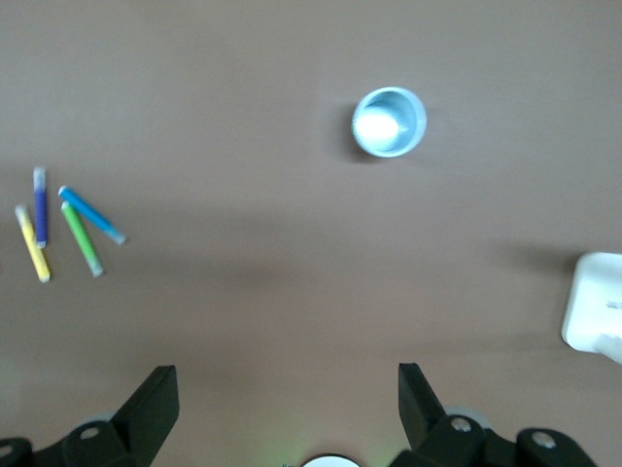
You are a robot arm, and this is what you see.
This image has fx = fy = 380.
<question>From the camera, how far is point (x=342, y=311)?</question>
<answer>about 64 cm</answer>
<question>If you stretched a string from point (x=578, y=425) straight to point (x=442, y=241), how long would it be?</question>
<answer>about 42 cm</answer>
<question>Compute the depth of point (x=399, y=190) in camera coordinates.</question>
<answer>about 60 cm</answer>
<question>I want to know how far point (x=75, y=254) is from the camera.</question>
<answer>about 65 cm</answer>
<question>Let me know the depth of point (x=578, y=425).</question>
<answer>about 66 cm</answer>
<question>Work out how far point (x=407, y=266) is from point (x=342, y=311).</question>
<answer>about 13 cm</answer>
